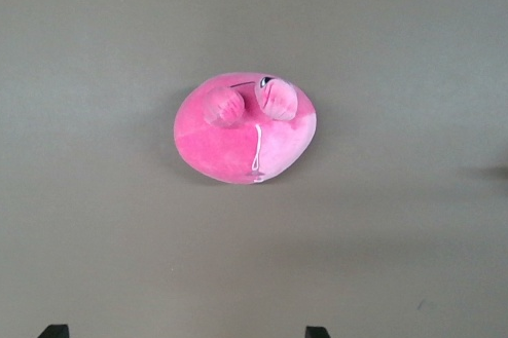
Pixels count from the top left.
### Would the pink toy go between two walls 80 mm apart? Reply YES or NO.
NO.

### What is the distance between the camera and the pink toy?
Approx. 481 mm.

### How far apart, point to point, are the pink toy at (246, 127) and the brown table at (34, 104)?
Approx. 358 mm.

